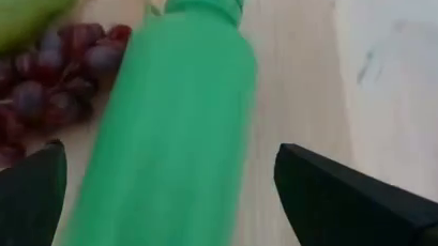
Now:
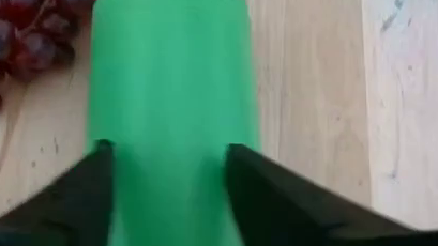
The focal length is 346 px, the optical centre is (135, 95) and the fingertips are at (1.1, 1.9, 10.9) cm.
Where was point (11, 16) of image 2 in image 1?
[39, 77]
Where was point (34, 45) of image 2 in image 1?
[60, 103]
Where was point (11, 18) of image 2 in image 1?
[39, 79]
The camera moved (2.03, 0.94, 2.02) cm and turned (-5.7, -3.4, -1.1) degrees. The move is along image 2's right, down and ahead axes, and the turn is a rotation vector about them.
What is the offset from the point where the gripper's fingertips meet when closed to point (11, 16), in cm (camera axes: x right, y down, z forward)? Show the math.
In image 1: (39, 77)
Lens distortion: small
With the camera's turn undone = (39, 77) rotated by (5.7, 3.4, 1.1) degrees = (61, 41)
Parallax in x = 61 − 11 = 50 px
Pixels from centre = 61 − 135 = -74 px
Depth = (focal length × move right − pixels from centre × move ahead) ÷ parallax = (346 × 2.03 − (-74) × 2.02) ÷ 50 = (702.38 − (-149.48)) ÷ 50 = 851.86 ÷ 50 = 17.0 cm
Right of the camera = (x − centre x) × depth ÷ focal length = (11 − 135) × 17.0 ÷ 346 = -6.1 cm
Down from the camera = (y − centre y) × depth ÷ focal length = (16 − 95) × 17.0 ÷ 346 = -3.9 cm
From the fingertips = (right, down, depth) − fingertips = (-6.1, -3.9, 17.0) − (1.1, 1.9, 10.9) = (-7.2, -5.8, 6.1) cm
Would the fingertips close on that exact spot? no
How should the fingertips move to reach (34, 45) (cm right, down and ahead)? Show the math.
In image 1: (60, 103)
Lens distortion: small
With the camera's turn undone = (60, 103) rotated by (5.7, 3.4, 1.1) degrees = (81, 67)
Parallax in x = 81 − 34 = 47 px
Pixels from centre = 81 − 135 = -54 px
Depth = (focal length × move right − pixels from centre × move ahead) ÷ parallax = (346 × 2.03 − (-54) × 2.02) ÷ 47 = (702.38 − (-109.08)) ÷ 47 = 811.46 ÷ 47 = 17.3 cm
Right of the camera = (x − centre x) × depth ÷ focal length = (34 − 135) × 17.3 ÷ 346 = -5.1 cm
Down from the camera = (y − centre y) × depth ÷ focal length = (45 − 95) × 17.3 ÷ 346 = -2.5 cm
From the fingertips = (right, down, depth) − fingertips = (-5.1, -2.5, 17.3) − (1.1, 1.9, 10.9) = (-6.2, -4.4, 6.4) cm
Would the fingertips close on that exact spot? no
